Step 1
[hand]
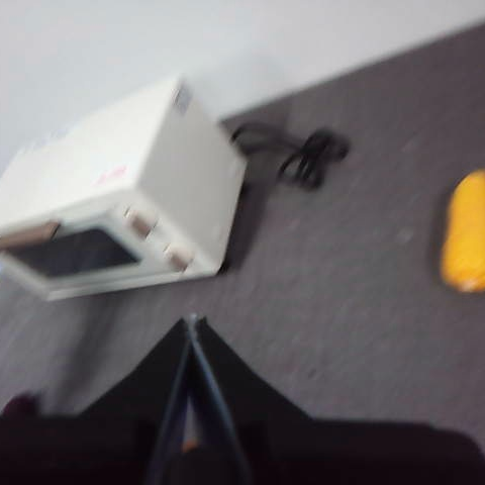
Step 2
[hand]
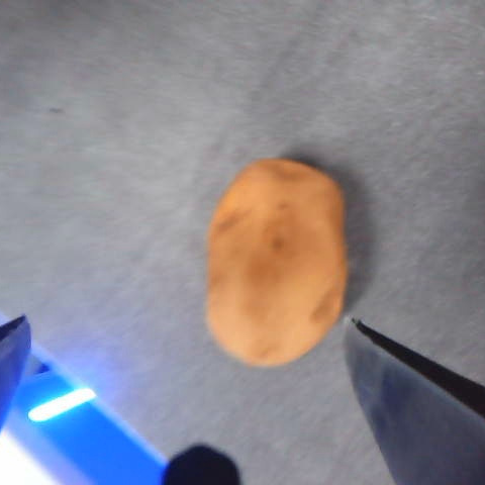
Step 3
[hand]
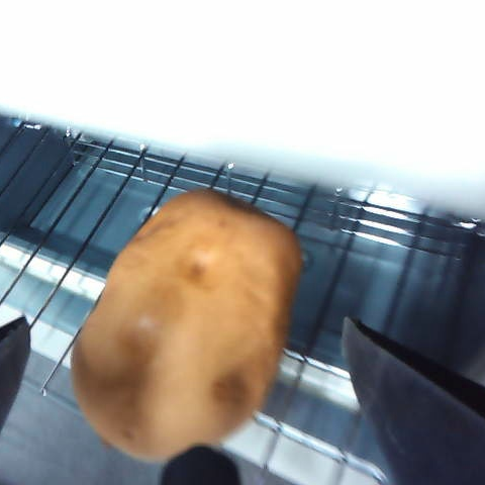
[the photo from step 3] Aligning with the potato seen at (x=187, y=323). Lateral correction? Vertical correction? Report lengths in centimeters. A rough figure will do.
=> Left by 0 cm / up by 1 cm
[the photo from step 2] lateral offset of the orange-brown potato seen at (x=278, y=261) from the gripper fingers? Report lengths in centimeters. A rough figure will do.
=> Right by 3 cm
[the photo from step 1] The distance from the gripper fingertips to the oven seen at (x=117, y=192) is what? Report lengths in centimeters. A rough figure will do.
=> 37 cm
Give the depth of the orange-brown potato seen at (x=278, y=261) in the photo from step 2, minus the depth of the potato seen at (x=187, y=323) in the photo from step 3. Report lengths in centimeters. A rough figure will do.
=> 7 cm
